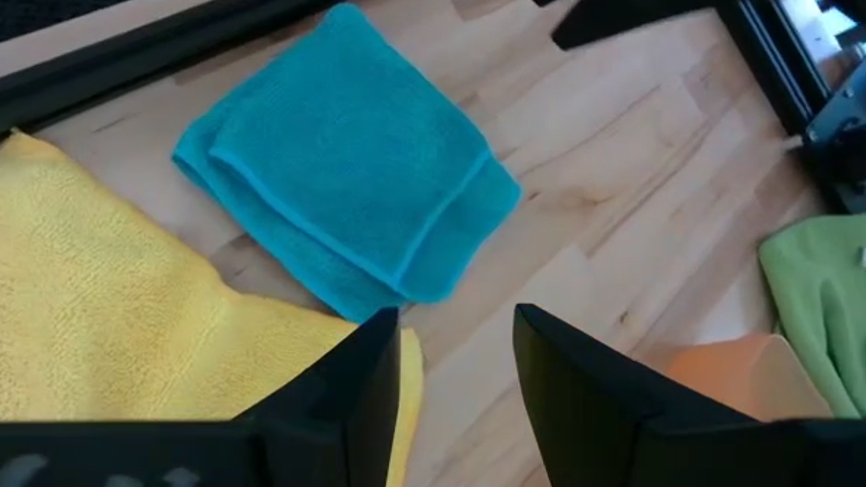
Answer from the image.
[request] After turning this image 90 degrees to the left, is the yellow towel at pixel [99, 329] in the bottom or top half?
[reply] bottom
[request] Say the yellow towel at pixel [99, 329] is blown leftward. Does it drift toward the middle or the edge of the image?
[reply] the edge
